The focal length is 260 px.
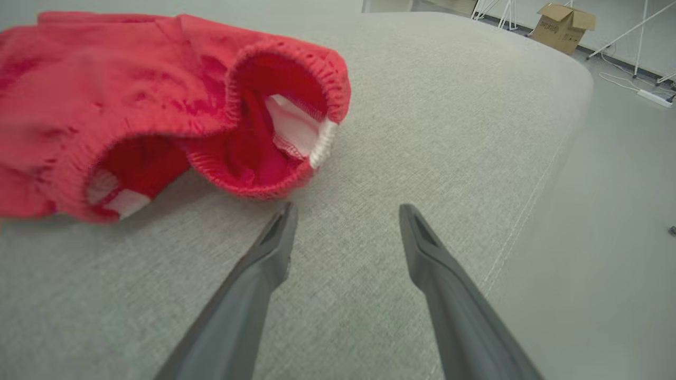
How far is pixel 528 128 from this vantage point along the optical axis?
0.279m

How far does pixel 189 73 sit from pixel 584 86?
63.2cm

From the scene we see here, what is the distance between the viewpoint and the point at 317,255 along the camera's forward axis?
133 millimetres

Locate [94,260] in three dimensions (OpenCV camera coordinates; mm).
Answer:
(-114, 34, 118)

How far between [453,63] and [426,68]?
66 millimetres

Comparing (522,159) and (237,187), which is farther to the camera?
(522,159)

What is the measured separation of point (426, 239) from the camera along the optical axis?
88mm

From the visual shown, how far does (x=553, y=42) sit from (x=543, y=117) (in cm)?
278.2

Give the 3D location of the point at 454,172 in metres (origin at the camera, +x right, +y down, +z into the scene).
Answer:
(0.091, -0.013, 0.199)

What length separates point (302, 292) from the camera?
0.121 metres

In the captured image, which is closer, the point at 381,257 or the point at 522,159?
the point at 381,257

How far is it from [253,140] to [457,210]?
138 millimetres

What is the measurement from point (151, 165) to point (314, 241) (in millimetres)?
96

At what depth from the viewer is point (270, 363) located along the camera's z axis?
10.3 cm

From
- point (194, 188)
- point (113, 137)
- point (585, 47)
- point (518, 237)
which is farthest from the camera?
point (585, 47)

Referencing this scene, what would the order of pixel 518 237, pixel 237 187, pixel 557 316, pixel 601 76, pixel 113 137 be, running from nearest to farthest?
1. pixel 113 137
2. pixel 237 187
3. pixel 518 237
4. pixel 557 316
5. pixel 601 76

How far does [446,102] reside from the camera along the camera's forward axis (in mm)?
270

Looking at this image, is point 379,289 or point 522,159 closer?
point 379,289

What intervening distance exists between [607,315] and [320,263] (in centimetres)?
65.1

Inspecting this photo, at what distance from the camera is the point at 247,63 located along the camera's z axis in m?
0.107

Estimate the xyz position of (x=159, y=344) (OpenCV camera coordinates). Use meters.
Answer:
(-0.071, 0.062, 0.101)

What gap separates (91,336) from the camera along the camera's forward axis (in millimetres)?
101

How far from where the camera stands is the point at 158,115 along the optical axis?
0.351 ft
